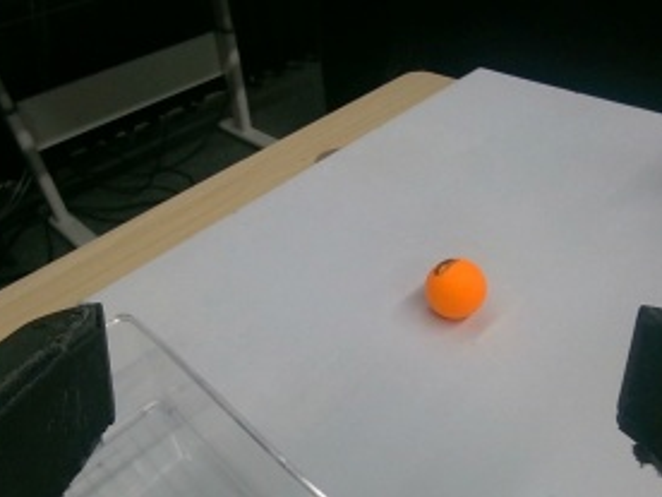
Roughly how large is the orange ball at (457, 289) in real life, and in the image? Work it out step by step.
Real span ≈ 4.1 cm
Edges: (425, 289), (488, 289)
Span in pixels = 488 − 425 = 63 px
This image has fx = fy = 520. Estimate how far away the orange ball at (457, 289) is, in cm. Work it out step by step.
Depth = focal length × real span / span in pixels = 520 × 4.1 / 63 = 33.8 cm
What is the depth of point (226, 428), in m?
0.318
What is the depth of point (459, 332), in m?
0.358
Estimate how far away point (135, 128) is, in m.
2.210
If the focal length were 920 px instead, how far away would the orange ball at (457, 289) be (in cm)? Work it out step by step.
Depth = focal length × real span / span in pixels = 920 × 4.1 / 63 = 59.9 cm
